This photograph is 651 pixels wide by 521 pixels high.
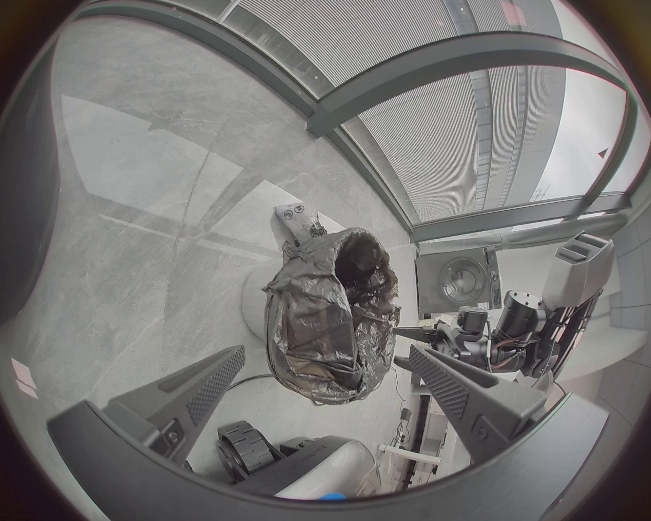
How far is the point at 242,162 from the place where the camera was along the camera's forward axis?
1.218 feet

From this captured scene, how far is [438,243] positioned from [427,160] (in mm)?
1107

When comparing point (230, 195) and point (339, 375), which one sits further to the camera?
point (230, 195)

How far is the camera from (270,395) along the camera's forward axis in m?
0.338

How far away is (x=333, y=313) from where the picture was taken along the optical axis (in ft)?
0.526

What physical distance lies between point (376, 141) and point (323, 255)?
0.887 meters

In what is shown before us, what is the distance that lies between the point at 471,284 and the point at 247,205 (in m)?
1.841

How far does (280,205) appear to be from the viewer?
0.455 m

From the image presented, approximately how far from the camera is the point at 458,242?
1.548 m

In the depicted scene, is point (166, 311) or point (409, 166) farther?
point (409, 166)

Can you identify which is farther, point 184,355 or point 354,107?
point 354,107

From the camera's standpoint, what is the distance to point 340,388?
16.0 cm

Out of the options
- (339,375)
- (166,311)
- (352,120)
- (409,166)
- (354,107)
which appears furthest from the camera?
(409,166)

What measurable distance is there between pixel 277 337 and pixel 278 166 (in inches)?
18.55

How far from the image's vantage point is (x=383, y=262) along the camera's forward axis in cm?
32.0

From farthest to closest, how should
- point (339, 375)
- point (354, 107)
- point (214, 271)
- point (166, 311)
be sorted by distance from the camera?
point (354, 107), point (214, 271), point (166, 311), point (339, 375)

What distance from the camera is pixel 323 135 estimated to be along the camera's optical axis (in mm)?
677

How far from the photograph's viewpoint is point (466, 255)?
53.89 inches

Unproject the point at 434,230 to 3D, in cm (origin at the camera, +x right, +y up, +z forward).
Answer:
(103.5, 29.0, 151.2)

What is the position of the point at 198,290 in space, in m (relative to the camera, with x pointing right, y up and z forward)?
(-0.231, -0.053, 0.273)

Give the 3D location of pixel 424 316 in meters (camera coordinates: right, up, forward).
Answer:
(0.998, -0.569, 1.602)

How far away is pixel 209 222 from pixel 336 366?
33.2 centimetres

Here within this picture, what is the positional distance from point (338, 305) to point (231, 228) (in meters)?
0.298
